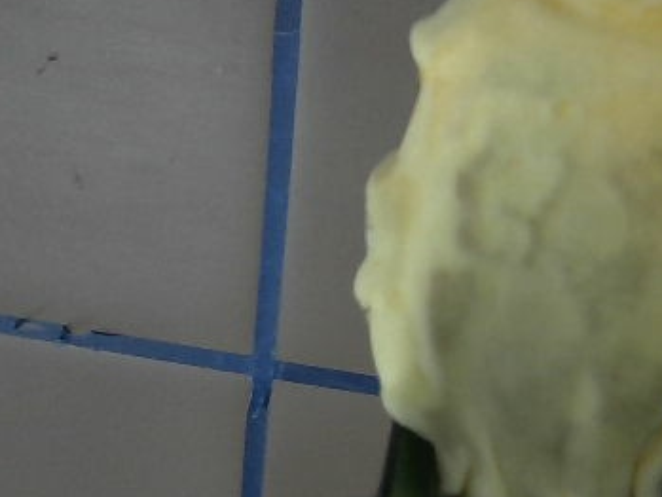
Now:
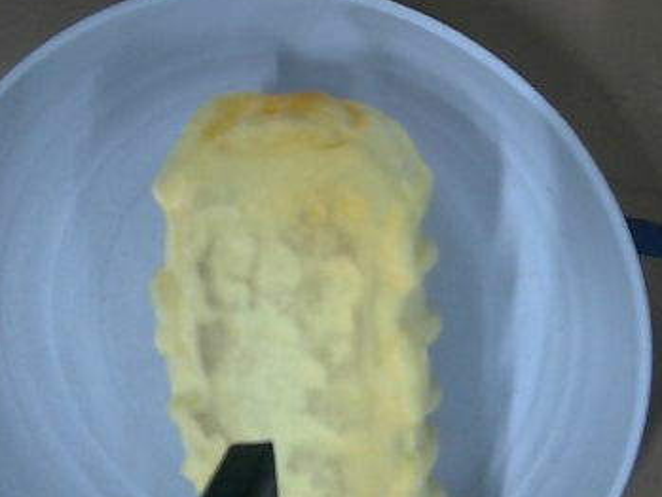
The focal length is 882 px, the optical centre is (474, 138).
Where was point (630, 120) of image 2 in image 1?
out of view
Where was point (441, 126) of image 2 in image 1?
out of view
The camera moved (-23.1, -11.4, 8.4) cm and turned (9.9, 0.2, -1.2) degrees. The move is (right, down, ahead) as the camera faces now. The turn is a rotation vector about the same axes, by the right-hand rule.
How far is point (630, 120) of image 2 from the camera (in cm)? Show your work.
Match in image 1: out of view, so can't triangulate
Estimated depth ≈ 24.2 cm
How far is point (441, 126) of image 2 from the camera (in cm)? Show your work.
Match in image 1: out of view, so can't triangulate
Estimated depth ≈ 24.1 cm
